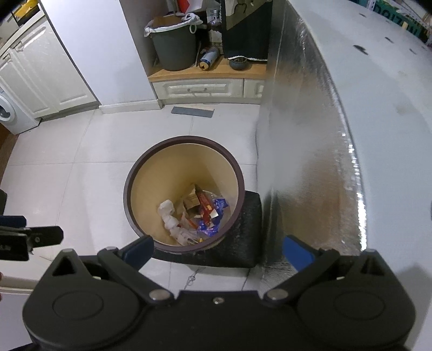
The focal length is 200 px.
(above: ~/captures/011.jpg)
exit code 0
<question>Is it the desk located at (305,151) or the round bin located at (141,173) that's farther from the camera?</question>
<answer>round bin</answer>
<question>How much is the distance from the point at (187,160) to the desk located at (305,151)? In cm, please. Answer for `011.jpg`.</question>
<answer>31.1</answer>
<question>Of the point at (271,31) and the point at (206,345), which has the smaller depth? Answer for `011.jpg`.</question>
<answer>point at (206,345)</answer>
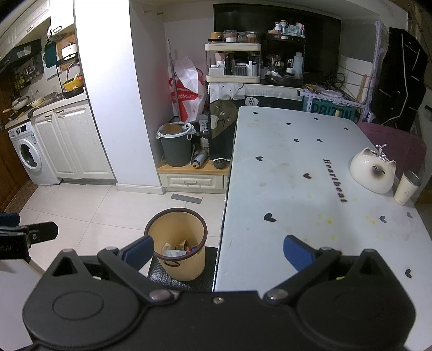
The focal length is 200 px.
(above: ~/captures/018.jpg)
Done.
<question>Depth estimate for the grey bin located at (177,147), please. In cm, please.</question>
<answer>136.5</answer>
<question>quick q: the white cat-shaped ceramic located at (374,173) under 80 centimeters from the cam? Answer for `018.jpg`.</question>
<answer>Yep</answer>
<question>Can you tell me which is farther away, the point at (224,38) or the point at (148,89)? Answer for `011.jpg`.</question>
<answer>point at (148,89)</answer>
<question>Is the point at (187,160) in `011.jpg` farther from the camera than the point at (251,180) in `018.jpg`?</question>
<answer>Nope</answer>
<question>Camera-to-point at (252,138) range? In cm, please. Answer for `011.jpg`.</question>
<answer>101.3</answer>
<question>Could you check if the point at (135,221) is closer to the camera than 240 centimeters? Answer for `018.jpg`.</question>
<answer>Yep</answer>
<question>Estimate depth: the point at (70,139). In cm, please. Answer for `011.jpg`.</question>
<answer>113.0</answer>
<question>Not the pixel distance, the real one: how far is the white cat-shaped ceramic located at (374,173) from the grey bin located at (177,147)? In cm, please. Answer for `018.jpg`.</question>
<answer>119.2</answer>
